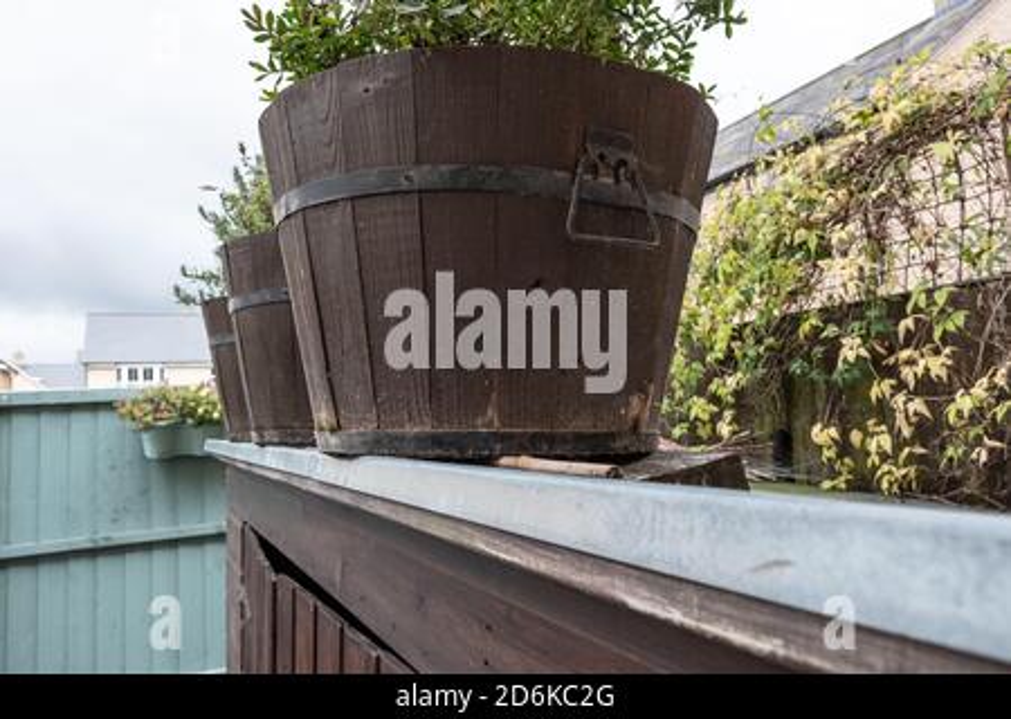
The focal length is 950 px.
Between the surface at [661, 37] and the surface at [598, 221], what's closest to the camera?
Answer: surface at [598, 221]
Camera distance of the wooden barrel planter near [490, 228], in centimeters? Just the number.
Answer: 76.8
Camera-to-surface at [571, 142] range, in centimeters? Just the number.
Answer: 77.5
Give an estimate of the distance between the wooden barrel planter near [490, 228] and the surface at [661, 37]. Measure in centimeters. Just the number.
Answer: 33.1
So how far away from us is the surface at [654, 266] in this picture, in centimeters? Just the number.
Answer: 82.9
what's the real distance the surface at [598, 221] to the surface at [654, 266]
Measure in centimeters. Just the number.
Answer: 7.6
